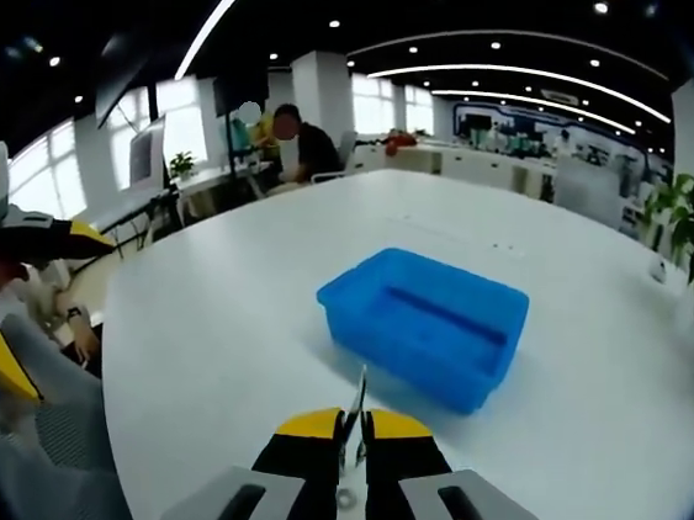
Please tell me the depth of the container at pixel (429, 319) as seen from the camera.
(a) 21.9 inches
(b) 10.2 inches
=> b
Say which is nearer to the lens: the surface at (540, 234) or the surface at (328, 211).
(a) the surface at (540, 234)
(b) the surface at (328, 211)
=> a
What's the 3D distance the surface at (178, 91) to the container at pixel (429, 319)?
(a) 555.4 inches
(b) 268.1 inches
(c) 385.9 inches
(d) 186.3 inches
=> d
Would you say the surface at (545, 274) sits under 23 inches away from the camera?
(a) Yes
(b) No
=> a
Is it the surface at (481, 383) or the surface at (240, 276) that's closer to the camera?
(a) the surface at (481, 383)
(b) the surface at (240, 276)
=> a
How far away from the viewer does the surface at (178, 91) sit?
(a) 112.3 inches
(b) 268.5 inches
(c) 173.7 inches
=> a
